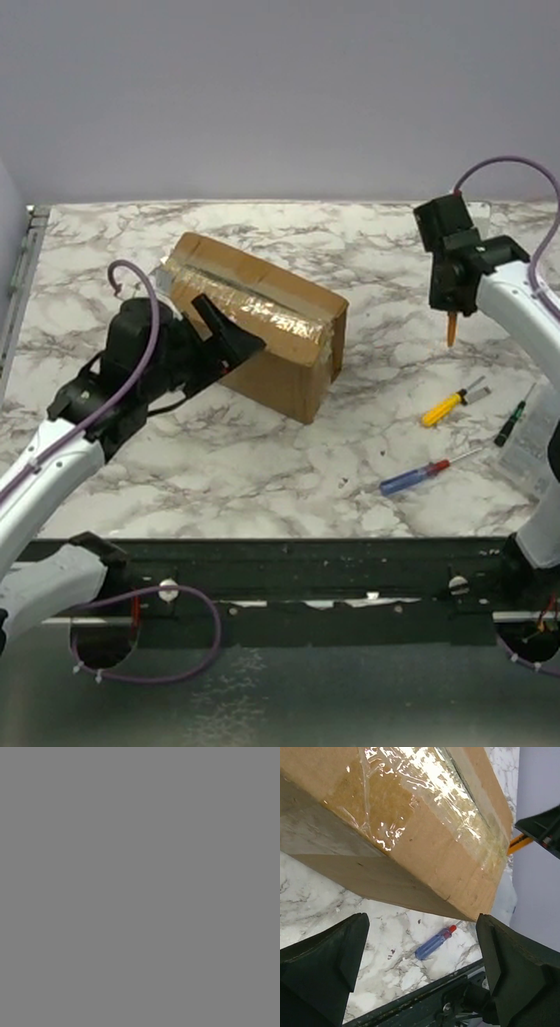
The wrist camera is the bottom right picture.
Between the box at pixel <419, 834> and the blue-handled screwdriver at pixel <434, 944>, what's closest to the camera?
box

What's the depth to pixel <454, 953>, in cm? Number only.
54.9

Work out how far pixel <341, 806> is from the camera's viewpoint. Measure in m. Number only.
0.112

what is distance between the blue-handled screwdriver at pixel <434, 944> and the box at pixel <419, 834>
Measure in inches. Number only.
14.0

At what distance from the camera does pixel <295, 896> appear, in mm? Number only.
291

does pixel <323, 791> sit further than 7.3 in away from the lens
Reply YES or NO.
NO

